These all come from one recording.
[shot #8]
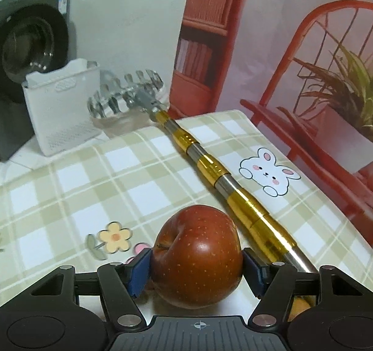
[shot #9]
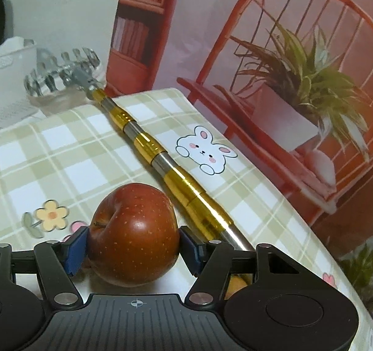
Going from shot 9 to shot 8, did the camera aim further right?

no

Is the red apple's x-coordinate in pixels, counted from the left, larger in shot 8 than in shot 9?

yes

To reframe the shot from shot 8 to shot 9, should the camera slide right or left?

right

